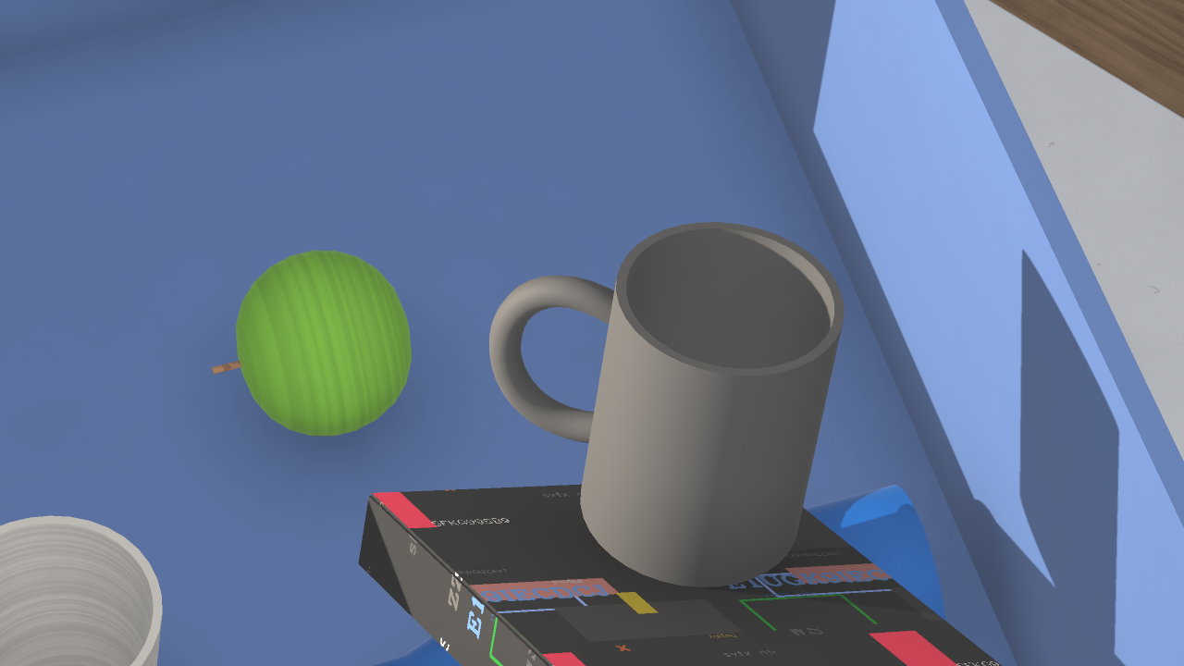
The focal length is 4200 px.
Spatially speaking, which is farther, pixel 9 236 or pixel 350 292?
pixel 9 236

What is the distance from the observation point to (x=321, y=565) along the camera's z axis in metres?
1.475

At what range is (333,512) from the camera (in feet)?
4.884

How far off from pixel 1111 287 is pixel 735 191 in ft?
0.474

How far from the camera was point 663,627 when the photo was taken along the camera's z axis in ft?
4.142

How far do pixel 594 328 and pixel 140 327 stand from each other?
166 mm

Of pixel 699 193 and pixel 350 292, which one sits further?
pixel 699 193

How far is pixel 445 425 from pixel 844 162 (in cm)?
17.2

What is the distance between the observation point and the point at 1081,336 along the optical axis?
1272mm

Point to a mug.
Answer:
(682, 423)

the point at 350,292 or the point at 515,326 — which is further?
the point at 350,292

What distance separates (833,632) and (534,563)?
9.5cm

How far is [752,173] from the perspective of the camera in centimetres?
158.0

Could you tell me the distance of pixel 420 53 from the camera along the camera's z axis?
5.307 ft

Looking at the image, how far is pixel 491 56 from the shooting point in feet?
5.302

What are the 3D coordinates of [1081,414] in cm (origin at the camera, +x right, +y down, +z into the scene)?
(15.1, 2.5, 129.3)

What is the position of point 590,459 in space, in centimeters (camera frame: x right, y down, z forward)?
(0.0, 3.9, 130.0)

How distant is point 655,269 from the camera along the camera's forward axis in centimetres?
128.7
